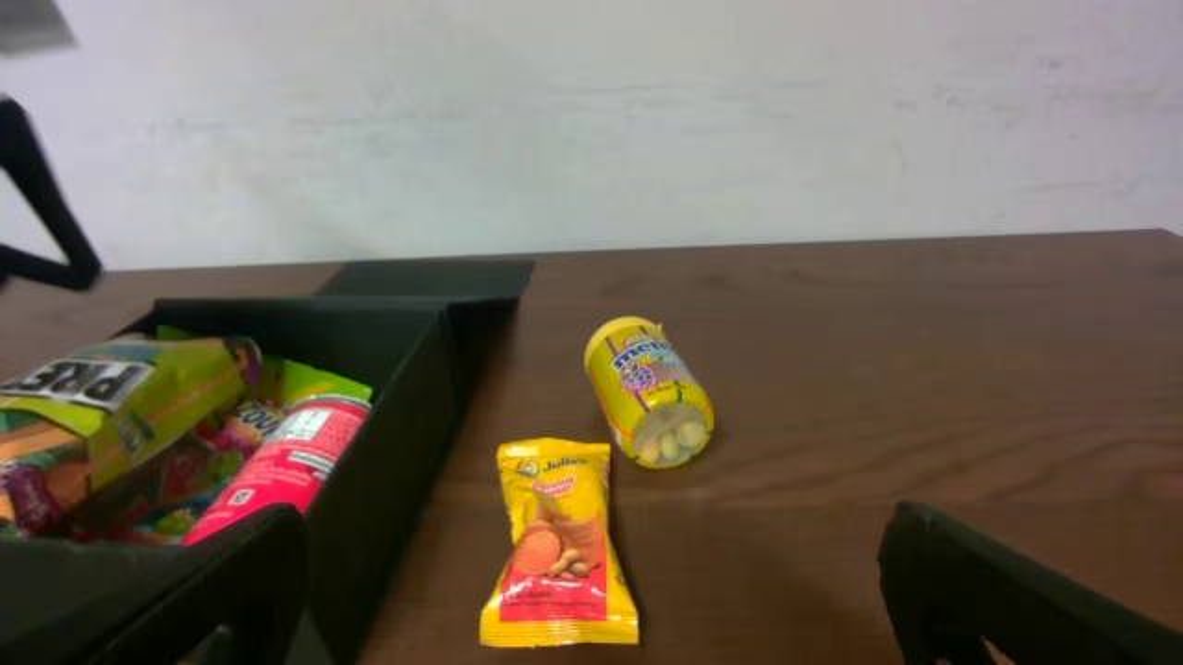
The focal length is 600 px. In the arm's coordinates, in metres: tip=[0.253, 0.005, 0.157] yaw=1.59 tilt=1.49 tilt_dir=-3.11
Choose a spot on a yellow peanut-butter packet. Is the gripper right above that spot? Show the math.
Yellow peanut-butter packet: at (561, 603)
Spot straight below the gripper: below the picture
Gap right in the picture ≈ -0.022 m
Gap up in the picture ≈ 0.096 m
Picture right, in the arm's axes = (cos(yaw), sin(yaw)) = (cos(1.59), sin(1.59)) = (-0.019, 1.000)
Picture up, in the arm's axes = (-sin(yaw), cos(yaw)) = (-1.000, -0.019)
Move = gap right · picture right + gap up · picture up = -0.022 · (-0.019, 1.000) + 0.096 · (-1.000, -0.019) = (-0.096, -0.024) m
Target = tip + move = (0.253, 0.005) + (-0.096, -0.024) = (0.157, -0.019) m
Length of the move = √((-0.096)² + (-0.024)²) = 0.099 m
Lined up (within 0.02 m)? 0.099 ≥ 0.02, so no
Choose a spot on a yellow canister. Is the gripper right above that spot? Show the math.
Yellow canister: at (655, 399)
Spot straight below the gripper: below the picture
Gap right in the picture ≈ 0.026 m
Gap up in the picture ≈ 0.190 m
Picture right, in the arm's axes = (cos(yaw), sin(yaw)) = (cos(1.59), sin(1.59)) = (-0.019, 1.000)
Picture up, in the arm's axes = (-sin(yaw), cos(yaw)) = (-1.000, -0.019)
Move = gap right · picture right + gap up · picture up = 0.026 · (-0.019, 1.000) + 0.190 · (-1.000, -0.019) = (-0.190, 0.022) m
Target = tip + move = (0.253, 0.005) + (-0.190, 0.022) = (0.063, 0.027) m
Length of the move = √((-0.190)² + 0.022²) = 0.191 m
Lined up (within 0.02 m)? 0.191 ≥ 0.02, so no
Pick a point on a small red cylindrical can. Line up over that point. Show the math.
Small red cylindrical can: at (281, 477)
Spot straight below the gripper: below the picture
Gap right in the picture ≈ -0.139 m
Gap up in the picture ≈ 0.125 m
Picture right, in the arm's axes = (cos(yaw), sin(yaw)) = (cos(1.59), sin(1.59)) = (-0.019, 1.000)
Picture up, in the arm's axes = (-sin(yaw), cos(yaw)) = (-1.000, -0.019)
Move = gap right · picture right + gap up · picture up = -0.139 · (-0.019, 1.000) + 0.125 · (-1.000, -0.019) = (-0.122, -0.141) m
Target = tip + move = (0.253, 0.005) + (-0.122, -0.141) = (0.131, -0.136) m
Length of the move = √((-0.122)² + (-0.141)²) = 0.186 m
Lined up to begin with (within 0.02 m)? 0.186 ≥ 0.02, so no
